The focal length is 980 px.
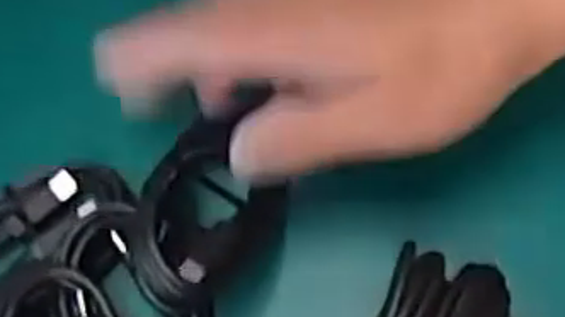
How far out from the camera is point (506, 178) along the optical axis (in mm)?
364

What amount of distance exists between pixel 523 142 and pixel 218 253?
12.4 cm

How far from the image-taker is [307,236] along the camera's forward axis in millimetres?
371

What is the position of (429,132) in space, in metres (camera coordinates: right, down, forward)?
(0.045, -0.008, 0.300)

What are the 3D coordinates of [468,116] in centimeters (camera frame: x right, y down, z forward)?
(5.8, -1.3, 30.1)

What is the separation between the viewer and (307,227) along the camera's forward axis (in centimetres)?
37.1

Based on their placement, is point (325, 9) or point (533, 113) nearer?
point (325, 9)

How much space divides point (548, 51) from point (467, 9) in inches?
1.18

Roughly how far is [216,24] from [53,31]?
0.548 feet

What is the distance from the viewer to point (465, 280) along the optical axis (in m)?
0.305

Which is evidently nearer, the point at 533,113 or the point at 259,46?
the point at 259,46

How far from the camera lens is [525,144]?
36.0cm

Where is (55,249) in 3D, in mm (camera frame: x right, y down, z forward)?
(-75, 30, 337)

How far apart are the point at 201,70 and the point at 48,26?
0.168 metres

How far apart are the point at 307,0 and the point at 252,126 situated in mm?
43

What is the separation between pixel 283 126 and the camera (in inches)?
11.90

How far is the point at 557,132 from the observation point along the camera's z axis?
35.6cm

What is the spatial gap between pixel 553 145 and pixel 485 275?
0.075 metres

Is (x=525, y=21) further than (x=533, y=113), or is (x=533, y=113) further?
(x=533, y=113)

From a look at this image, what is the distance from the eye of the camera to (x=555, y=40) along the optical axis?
0.972 feet

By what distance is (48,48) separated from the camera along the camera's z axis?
45.9cm
